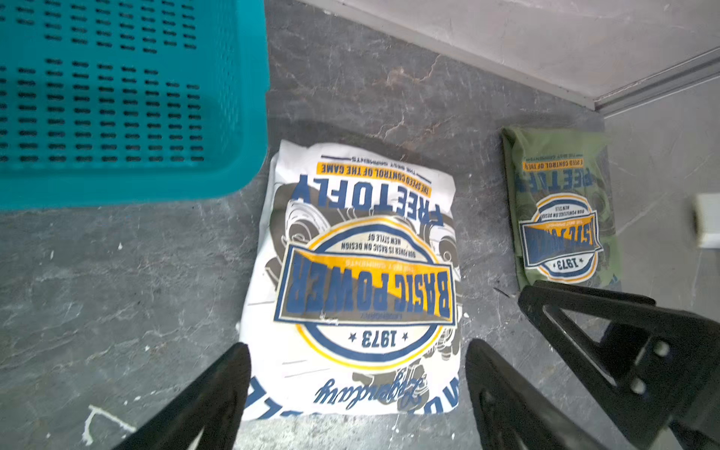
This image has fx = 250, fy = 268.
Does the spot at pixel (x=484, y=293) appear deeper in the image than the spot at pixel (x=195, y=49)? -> Yes
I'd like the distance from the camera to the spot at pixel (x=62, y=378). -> Around 18.4 centimetres.
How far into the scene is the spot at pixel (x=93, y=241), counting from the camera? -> That's 19.9 centimetres.
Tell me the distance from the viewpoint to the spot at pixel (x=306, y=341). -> Roughly 21.5 centimetres from the viewpoint.
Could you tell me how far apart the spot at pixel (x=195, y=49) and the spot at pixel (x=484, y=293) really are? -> The distance is about 42.1 centimetres.
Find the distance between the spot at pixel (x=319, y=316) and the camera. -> About 21.9 centimetres.
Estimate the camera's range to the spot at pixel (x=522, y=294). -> That's 17.0 centimetres.
